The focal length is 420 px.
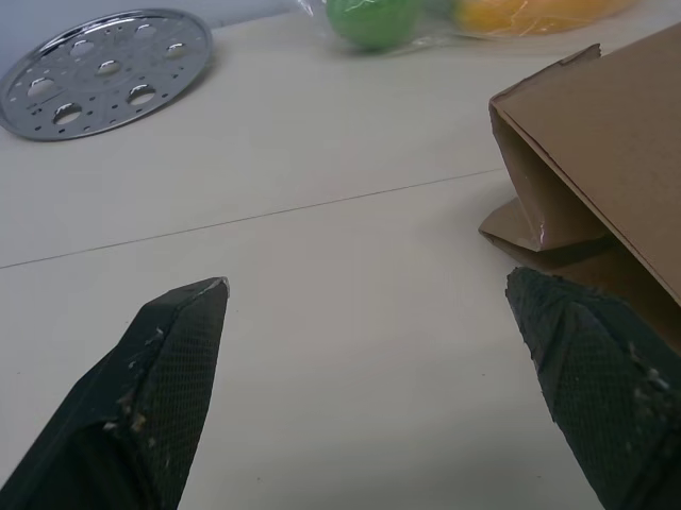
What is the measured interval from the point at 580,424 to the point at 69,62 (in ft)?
1.697

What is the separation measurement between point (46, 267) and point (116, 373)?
0.250 m

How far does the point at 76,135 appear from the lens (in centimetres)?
35.0

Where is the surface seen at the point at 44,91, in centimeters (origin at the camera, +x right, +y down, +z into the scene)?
(-28.5, -15.5, 39.9)

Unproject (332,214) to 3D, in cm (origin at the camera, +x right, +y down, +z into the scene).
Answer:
(-0.6, -2.4, 25.1)

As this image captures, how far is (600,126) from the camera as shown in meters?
0.142

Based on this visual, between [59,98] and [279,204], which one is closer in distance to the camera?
[279,204]

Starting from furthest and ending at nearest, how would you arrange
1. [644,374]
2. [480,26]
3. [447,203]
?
[480,26] > [447,203] > [644,374]

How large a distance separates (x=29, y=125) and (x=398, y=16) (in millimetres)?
334

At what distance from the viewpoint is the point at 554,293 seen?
84mm

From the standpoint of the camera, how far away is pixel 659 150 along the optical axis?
0.450 ft

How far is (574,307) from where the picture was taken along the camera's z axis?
0.248 feet

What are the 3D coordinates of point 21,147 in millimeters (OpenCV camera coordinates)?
(-275, -91, 357)

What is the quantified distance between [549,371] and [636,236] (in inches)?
2.67

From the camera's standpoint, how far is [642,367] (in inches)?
2.39

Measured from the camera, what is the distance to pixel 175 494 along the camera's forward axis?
0.068 m

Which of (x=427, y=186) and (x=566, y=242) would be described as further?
(x=427, y=186)

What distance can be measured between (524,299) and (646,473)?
4.1 centimetres

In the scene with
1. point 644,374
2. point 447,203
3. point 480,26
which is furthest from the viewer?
point 480,26

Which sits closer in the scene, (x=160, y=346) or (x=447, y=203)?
(x=160, y=346)

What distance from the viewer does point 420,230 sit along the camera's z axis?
0.753 feet

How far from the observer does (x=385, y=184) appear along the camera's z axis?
0.258 m
